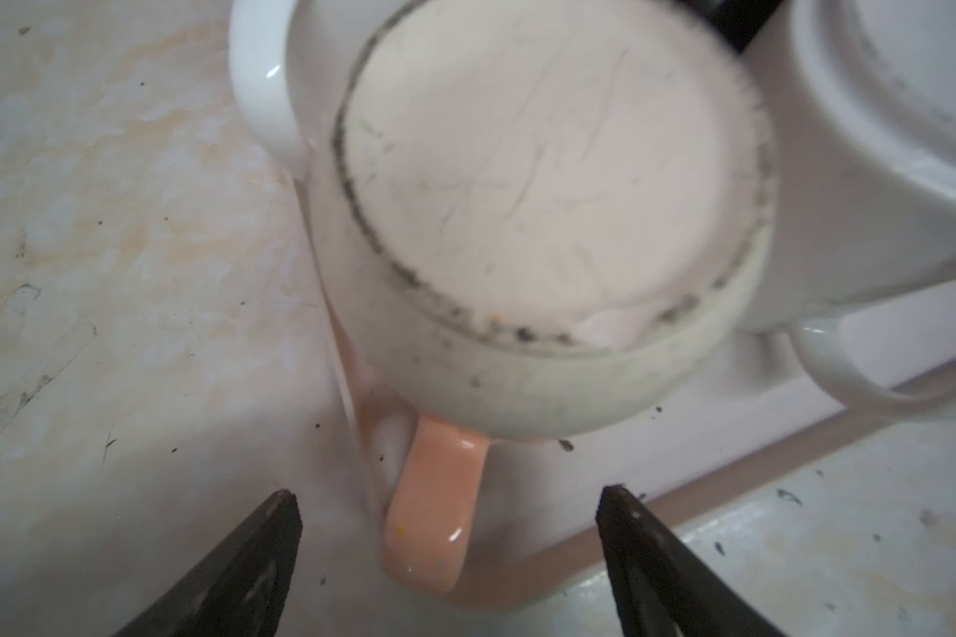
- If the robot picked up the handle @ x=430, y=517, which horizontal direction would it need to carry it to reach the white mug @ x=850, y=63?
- Right
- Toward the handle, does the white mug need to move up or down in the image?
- Down
